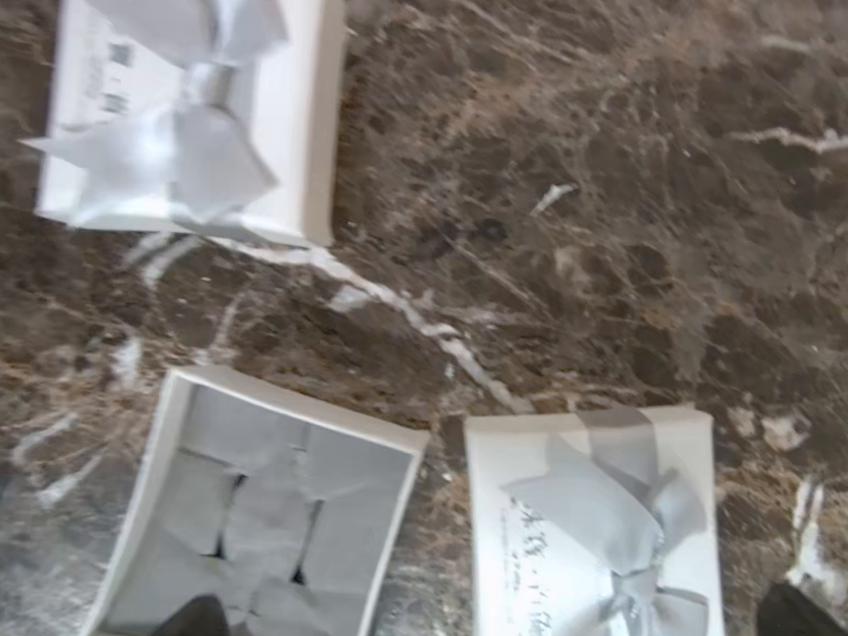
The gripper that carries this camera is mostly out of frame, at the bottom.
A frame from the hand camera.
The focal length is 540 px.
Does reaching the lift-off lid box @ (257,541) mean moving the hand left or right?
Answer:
For the lift-off lid box @ (257,541), it's left.
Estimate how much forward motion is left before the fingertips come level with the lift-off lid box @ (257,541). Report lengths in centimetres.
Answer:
Estimated 4.7 cm.
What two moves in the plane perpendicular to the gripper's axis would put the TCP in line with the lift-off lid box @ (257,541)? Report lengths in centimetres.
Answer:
It's 6.7 cm left and 3.5 cm down in the gripper's frame.
